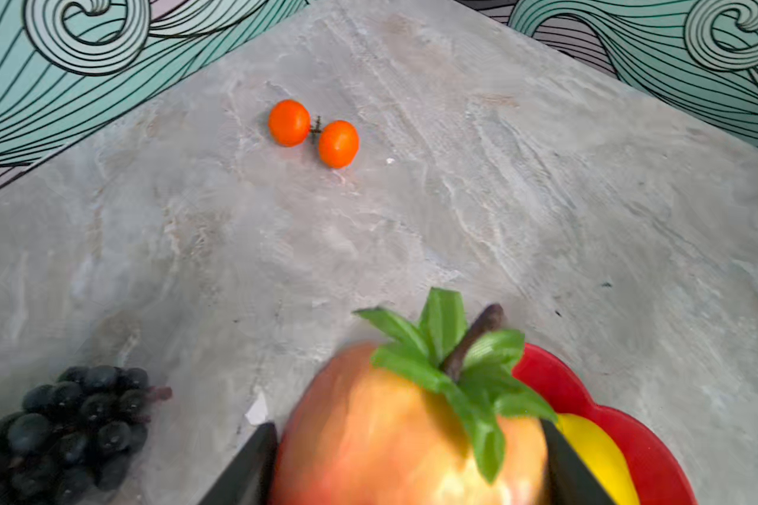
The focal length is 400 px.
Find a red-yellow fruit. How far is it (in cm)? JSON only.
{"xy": [381, 488], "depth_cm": 6.6}
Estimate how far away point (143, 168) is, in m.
0.385
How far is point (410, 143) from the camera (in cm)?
43.8
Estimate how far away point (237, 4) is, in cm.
50.4
